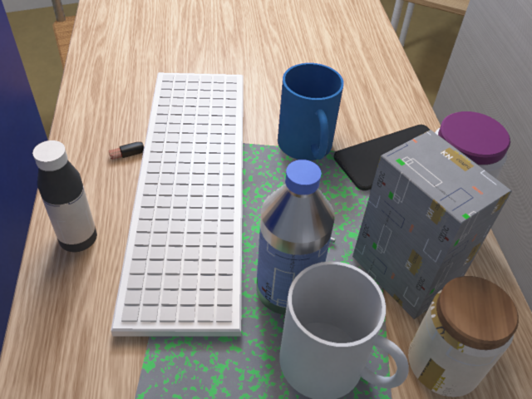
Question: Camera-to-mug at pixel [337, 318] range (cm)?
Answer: 56.3 centimetres

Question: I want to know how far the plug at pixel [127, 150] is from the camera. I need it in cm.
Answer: 72.5 centimetres

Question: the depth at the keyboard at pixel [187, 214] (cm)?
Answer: 65.3 centimetres

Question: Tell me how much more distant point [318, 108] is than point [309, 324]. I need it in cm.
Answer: 10.3 centimetres

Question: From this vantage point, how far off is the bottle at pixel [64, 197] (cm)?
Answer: 56.2 centimetres

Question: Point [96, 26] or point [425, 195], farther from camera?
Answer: Point [96, 26]

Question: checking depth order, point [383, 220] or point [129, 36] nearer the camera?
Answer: Point [383, 220]

